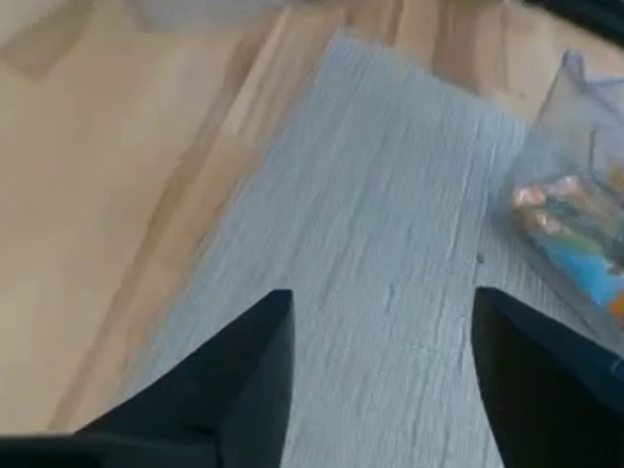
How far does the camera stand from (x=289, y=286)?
0.284 m

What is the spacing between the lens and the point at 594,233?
0.331m

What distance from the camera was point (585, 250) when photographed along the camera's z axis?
328 millimetres

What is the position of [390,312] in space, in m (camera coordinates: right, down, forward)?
(0.040, 0.040, 0.294)

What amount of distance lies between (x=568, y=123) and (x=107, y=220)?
23.6 centimetres

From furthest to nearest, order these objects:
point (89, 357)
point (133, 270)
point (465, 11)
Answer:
point (465, 11), point (133, 270), point (89, 357)

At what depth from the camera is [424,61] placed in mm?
442

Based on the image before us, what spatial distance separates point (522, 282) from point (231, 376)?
297mm

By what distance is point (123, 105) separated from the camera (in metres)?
0.315

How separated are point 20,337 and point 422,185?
0.234 metres

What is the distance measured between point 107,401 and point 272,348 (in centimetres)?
16.9

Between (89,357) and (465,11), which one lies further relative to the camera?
(465,11)

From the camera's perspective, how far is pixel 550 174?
32.4 cm

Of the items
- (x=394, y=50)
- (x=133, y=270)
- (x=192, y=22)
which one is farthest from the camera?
(x=394, y=50)

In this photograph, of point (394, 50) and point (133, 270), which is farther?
point (394, 50)

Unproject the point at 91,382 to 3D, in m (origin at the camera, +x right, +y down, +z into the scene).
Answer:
(-0.086, 0.058, 0.230)

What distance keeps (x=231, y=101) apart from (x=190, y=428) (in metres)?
0.303

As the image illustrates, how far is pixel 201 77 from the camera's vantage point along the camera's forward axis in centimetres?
34.8

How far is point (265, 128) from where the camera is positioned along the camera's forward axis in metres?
0.341

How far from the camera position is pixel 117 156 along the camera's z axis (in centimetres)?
29.5

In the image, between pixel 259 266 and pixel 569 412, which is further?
pixel 259 266

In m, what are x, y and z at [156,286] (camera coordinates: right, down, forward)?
(-0.069, 0.023, 0.261)

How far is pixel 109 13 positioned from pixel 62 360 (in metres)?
0.226
